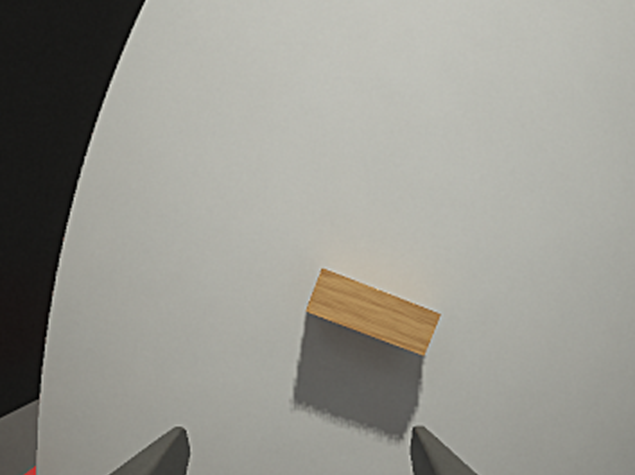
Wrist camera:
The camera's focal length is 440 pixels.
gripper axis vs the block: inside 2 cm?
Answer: No
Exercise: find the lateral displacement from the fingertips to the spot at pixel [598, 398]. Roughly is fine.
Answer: About 21 cm to the right, I think.
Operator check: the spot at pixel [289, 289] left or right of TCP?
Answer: Going by the photo, left.
